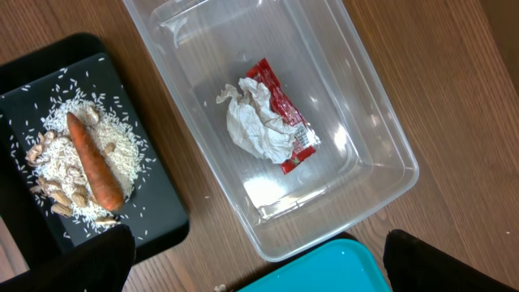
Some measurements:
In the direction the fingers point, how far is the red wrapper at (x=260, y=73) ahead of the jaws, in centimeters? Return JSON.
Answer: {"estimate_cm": 24.0}
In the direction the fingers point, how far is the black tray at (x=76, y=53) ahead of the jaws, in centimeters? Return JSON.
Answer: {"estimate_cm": 26.7}
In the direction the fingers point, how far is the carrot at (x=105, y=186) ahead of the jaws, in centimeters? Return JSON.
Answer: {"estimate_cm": 19.0}
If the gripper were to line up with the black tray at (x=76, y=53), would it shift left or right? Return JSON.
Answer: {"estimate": "left"}
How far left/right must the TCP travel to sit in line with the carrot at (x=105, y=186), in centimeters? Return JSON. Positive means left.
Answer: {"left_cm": 18.6}
